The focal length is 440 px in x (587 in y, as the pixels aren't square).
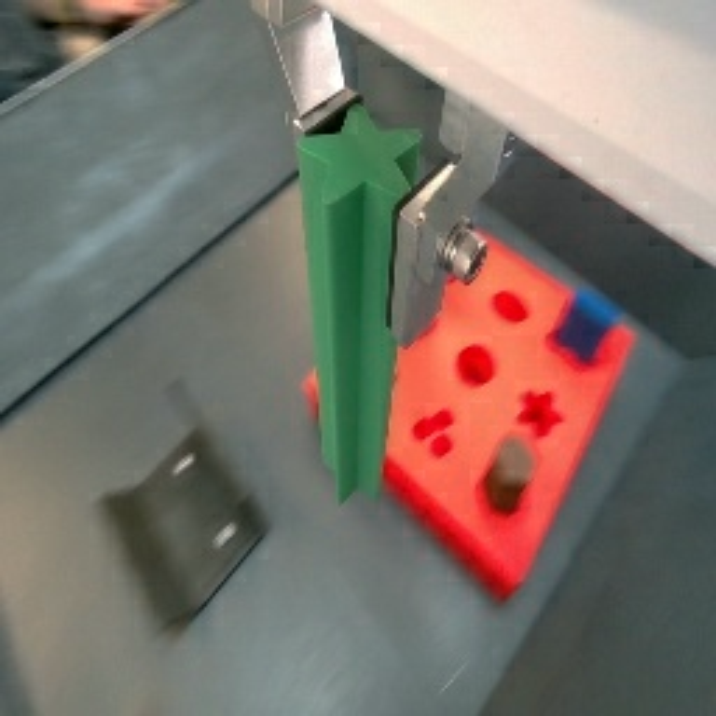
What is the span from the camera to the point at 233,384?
0.495 metres

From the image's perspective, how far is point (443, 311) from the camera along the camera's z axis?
1.491 ft

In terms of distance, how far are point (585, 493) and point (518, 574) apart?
12.2 centimetres

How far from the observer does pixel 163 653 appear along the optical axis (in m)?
0.383

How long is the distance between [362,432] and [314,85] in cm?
10.6

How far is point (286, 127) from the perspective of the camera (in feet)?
2.042

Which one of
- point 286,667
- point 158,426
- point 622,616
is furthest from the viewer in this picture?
point 158,426

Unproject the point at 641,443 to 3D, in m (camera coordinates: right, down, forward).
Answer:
(0.287, 0.063, 0.425)

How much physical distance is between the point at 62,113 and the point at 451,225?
581 mm

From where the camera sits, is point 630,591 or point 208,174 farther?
point 208,174

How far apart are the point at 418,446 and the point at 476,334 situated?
11.2 cm

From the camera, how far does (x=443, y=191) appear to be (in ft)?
0.332

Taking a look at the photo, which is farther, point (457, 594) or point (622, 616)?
point (457, 594)

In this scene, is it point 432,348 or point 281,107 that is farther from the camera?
point 281,107

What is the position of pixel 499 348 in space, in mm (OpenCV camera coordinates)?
(148, -7, 432)

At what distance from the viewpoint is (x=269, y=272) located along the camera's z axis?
22.08 inches

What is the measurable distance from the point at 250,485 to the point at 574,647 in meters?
0.304

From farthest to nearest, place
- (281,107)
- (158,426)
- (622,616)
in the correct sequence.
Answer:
(281,107) > (158,426) > (622,616)

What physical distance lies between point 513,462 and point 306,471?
0.207 metres

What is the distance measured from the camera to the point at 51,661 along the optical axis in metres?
0.386

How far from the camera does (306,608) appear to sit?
0.391 meters

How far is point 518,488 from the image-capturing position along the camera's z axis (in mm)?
328

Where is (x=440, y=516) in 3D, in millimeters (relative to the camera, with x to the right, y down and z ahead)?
(78, 103, 376)
